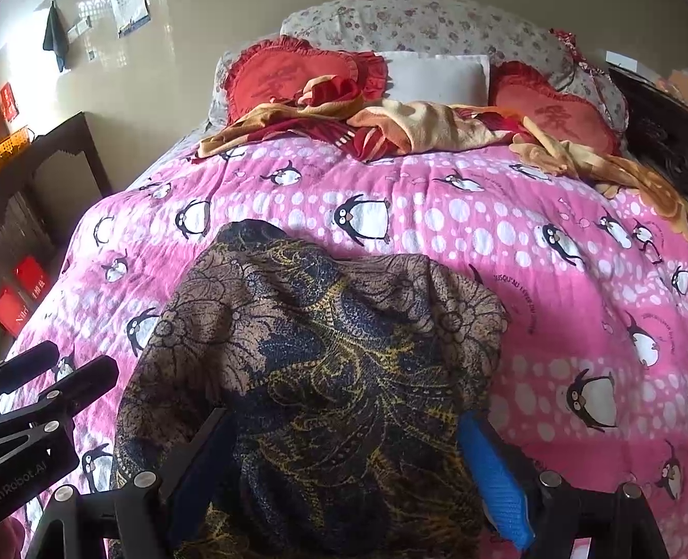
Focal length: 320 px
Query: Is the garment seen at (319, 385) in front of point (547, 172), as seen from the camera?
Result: yes
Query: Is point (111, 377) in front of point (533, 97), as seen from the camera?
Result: yes
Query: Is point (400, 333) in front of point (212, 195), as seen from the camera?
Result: yes
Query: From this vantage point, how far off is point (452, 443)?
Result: about 121 millimeters
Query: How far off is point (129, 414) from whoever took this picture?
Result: about 140 millimeters
